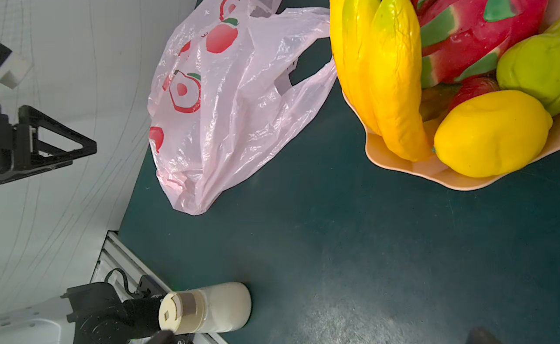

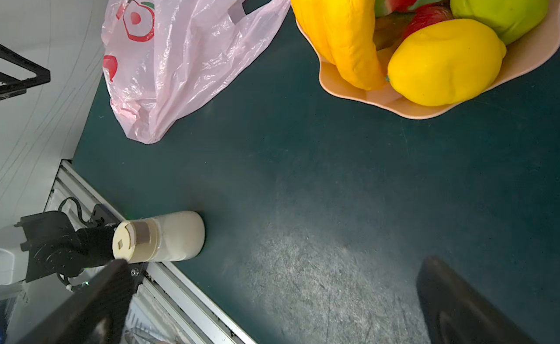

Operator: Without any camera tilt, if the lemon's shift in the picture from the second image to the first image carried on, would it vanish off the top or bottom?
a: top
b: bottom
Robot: b
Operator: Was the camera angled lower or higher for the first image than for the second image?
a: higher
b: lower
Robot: a
